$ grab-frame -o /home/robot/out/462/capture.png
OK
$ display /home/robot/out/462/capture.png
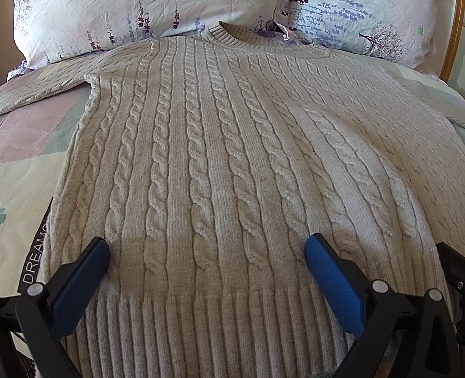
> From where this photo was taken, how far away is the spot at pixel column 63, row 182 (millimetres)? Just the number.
126
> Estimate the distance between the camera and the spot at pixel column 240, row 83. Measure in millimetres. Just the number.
231
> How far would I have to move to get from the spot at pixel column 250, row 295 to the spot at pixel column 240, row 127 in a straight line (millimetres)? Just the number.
124
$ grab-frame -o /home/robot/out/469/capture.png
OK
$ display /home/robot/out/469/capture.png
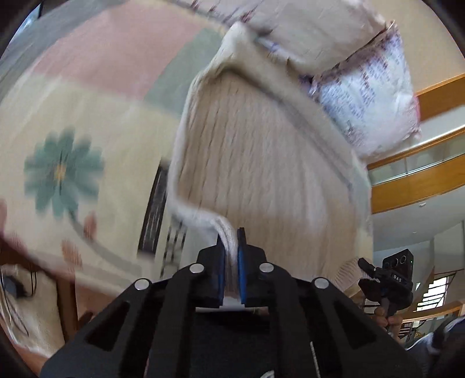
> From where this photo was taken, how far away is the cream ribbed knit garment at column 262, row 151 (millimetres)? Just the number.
195
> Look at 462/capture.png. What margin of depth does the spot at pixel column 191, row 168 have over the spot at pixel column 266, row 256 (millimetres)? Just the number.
34
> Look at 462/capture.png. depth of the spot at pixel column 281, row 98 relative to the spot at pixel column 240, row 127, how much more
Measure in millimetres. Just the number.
42
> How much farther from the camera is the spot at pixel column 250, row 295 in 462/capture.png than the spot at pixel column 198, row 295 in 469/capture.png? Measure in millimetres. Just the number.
37
